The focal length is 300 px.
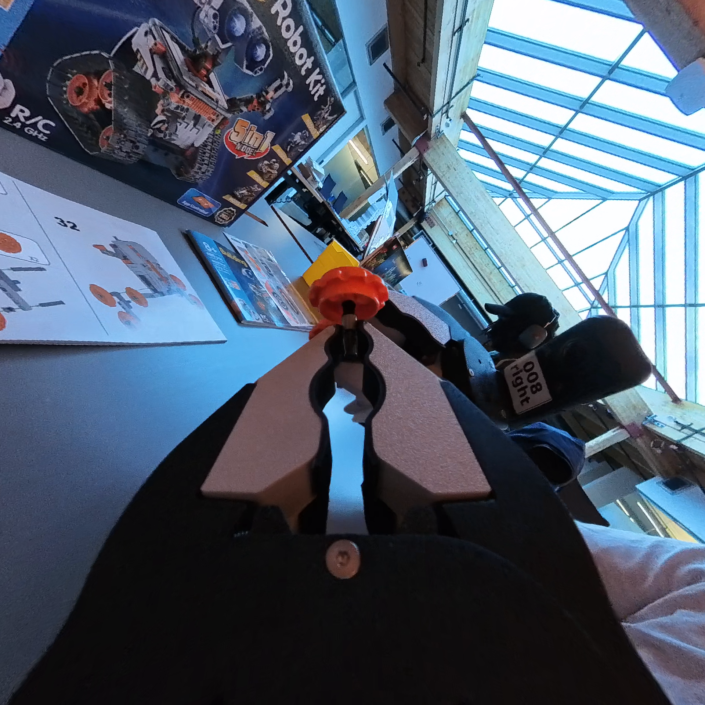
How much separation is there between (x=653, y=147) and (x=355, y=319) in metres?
7.360

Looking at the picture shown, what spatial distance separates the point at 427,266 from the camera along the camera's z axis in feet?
12.875

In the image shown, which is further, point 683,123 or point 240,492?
point 683,123

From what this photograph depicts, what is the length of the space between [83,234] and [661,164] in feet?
25.023

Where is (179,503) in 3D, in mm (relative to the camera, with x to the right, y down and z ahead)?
(-36, 32, 62)

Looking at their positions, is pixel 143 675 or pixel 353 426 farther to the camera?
pixel 353 426

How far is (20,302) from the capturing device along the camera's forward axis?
13.9 cm

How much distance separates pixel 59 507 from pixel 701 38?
3.048 metres

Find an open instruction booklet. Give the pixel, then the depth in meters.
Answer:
[95,274], 0.188 meters

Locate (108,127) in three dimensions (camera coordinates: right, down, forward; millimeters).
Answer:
(-194, -178, 235)

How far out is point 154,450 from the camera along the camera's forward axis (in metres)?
0.154

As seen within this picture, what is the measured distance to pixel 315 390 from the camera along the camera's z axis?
9.4cm

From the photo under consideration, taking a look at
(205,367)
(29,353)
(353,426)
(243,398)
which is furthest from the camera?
(353,426)

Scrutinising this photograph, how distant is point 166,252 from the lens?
10.62 inches

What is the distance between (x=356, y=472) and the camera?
0.317 m

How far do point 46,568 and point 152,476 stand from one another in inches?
3.15

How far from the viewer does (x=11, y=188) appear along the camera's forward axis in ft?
0.571

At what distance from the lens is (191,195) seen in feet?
1.116
